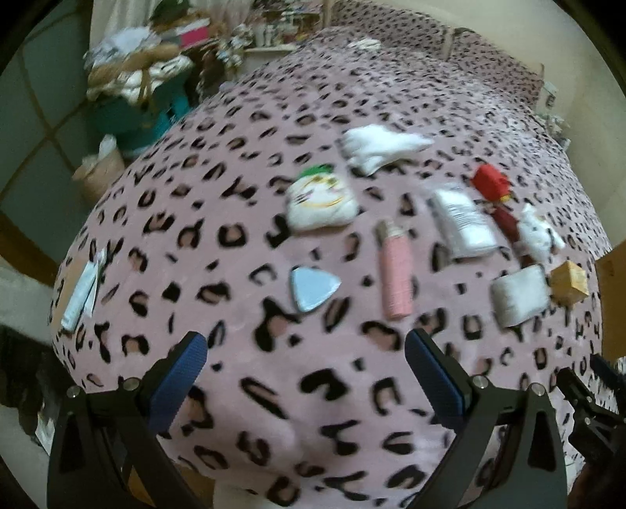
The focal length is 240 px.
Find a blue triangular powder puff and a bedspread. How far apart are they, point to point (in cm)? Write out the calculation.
Blue triangular powder puff: pixel (313, 287), depth ≈ 22.1 cm
Bedspread: pixel (303, 410), depth ≈ 17.8 cm
Offset in the image plane ≈ 10.5 cm
Depth offset = 22.1 − 17.8 = 4.3 cm
Straight-line distance = √(offset in the image plane² + depth offset²) = √(10.5² + 4.3²) = 11.3 cm
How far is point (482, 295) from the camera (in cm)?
22.7
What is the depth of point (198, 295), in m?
0.227
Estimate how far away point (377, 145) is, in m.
0.283
